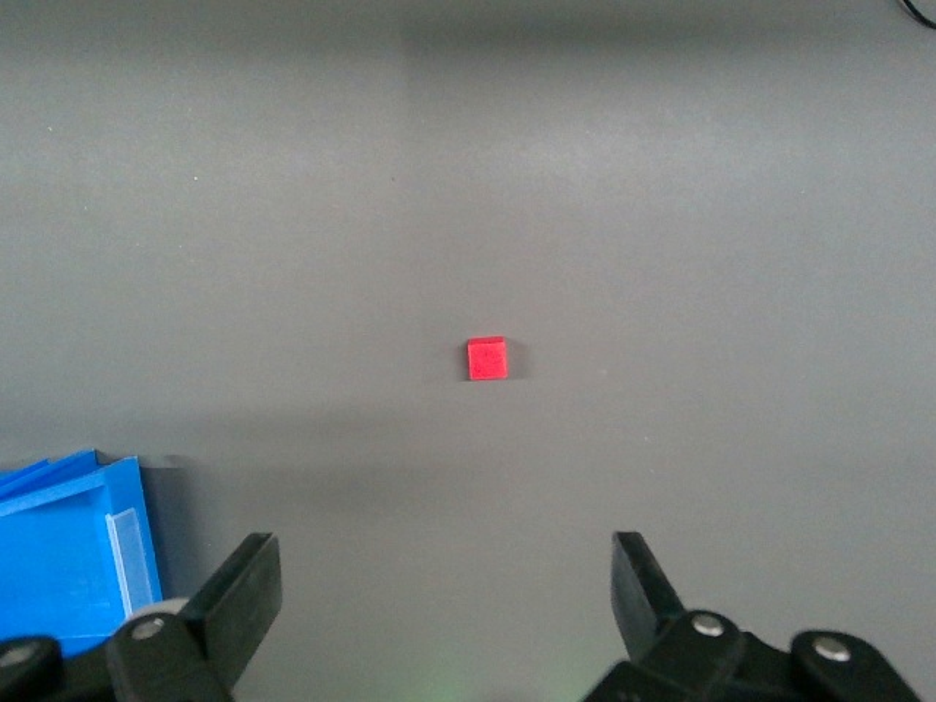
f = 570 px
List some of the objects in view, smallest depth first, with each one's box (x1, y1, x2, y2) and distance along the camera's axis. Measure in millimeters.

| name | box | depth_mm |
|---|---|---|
| red cube | [468, 336, 507, 380] | 561 |
| blue plastic bin | [0, 450, 162, 655] | 645 |

